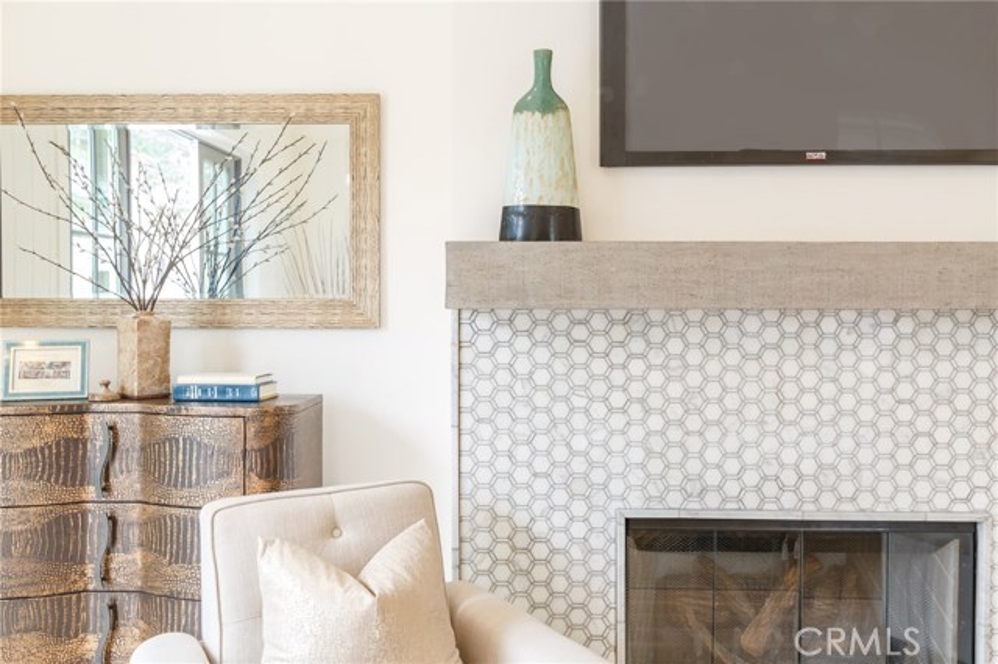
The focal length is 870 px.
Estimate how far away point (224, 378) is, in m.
2.254
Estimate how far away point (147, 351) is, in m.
2.318
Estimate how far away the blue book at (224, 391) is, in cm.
224.6
